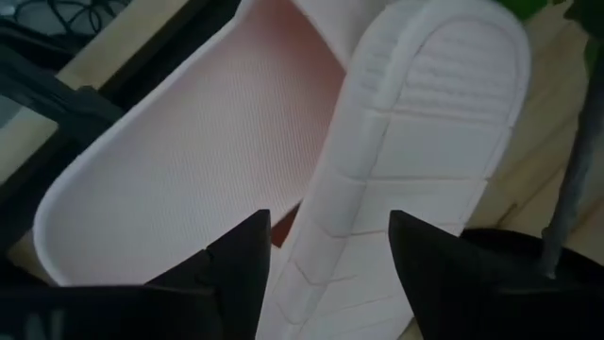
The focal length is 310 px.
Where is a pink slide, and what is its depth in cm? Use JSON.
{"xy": [341, 107], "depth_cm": 10.5}
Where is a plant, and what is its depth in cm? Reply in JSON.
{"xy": [590, 121], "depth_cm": 15.1}
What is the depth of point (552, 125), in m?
0.24
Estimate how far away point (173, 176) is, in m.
0.13
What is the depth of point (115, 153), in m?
0.12
